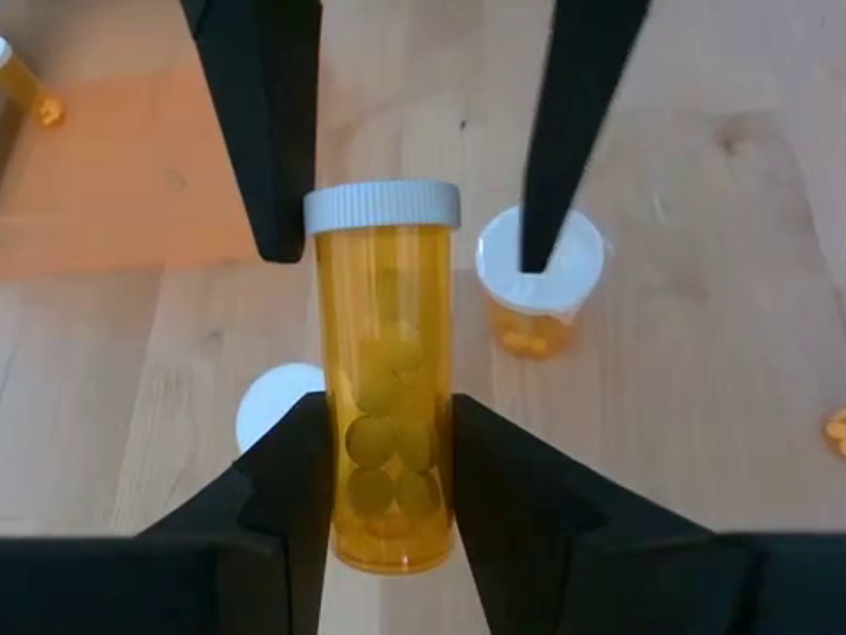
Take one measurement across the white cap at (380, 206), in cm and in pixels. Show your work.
True size: about 2.4 cm
Edges: (305, 209), (458, 203)
Size in pixels = sqrt((458 - 305)^2 + (209 - 203)^2) = 153 px
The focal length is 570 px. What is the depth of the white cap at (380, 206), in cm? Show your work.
Distance = focal length * true size / size in pixels = 570 * 2.4 / 153 = 8.9 cm
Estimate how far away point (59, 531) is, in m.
0.29
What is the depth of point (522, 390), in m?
0.26
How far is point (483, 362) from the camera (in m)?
0.27
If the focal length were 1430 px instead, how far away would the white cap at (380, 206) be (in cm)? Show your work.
Distance = focal length * true size / size in pixels = 1430 * 2.4 / 153 = 22.4 cm
